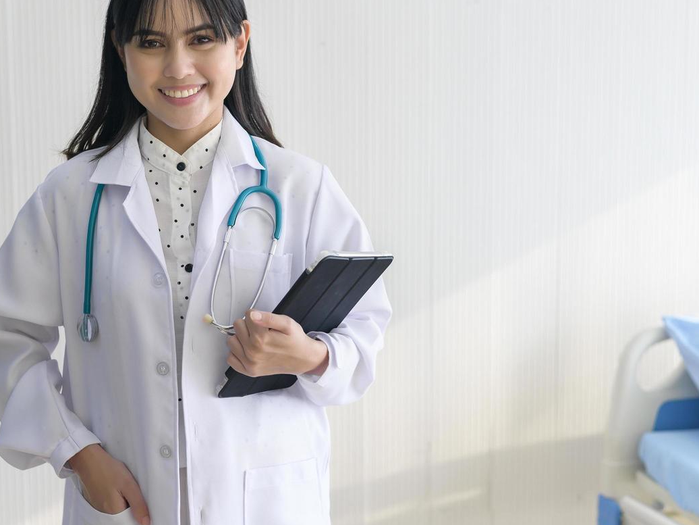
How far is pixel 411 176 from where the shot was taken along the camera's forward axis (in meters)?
2.04

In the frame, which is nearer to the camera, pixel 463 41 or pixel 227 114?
pixel 227 114

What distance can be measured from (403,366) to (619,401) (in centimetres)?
51

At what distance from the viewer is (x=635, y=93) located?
2187mm

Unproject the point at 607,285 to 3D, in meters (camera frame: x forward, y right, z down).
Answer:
(2.23, 0.66, 0.06)

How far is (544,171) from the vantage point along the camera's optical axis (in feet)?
7.04

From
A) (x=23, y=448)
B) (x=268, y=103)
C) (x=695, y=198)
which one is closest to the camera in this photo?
(x=23, y=448)

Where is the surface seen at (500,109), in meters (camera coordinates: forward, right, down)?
(2.09, 0.36, -0.37)

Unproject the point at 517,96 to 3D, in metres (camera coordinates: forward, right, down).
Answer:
(2.10, 0.41, -0.40)

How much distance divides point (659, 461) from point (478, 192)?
73cm

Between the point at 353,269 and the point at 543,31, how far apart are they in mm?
1274

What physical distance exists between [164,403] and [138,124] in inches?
15.5

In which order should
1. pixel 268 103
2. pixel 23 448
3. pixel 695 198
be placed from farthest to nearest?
1. pixel 695 198
2. pixel 268 103
3. pixel 23 448

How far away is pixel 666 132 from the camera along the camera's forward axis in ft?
7.29

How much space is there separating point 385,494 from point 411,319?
435mm

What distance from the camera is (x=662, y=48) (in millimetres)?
2186

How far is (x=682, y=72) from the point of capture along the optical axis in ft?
7.26

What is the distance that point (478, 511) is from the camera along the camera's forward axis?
2.21 meters

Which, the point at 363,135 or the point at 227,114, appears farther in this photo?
the point at 363,135

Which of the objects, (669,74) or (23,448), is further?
(669,74)

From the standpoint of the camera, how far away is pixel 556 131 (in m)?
2.14

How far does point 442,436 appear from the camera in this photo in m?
2.15

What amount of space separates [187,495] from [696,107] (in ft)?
5.62
